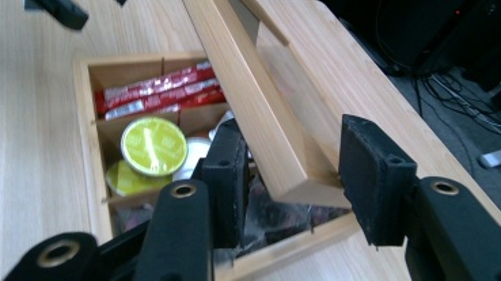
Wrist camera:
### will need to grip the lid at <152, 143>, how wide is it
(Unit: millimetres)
52

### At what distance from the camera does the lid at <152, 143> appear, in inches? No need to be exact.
10

